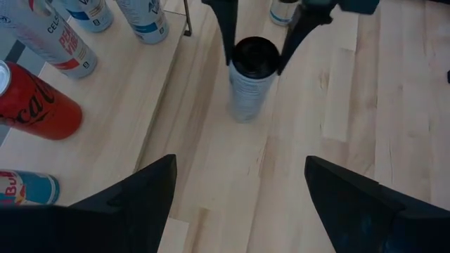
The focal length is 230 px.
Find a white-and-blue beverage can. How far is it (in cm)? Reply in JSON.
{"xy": [255, 57], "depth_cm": 25.3}
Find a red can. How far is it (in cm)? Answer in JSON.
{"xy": [39, 112], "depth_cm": 26.1}
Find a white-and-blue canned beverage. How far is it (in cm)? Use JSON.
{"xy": [143, 11], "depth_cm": 31.2}
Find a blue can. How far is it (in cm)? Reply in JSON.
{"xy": [29, 188], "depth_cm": 26.1}
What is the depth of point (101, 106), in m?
0.348
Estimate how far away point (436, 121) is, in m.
0.406
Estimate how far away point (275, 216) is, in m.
0.354
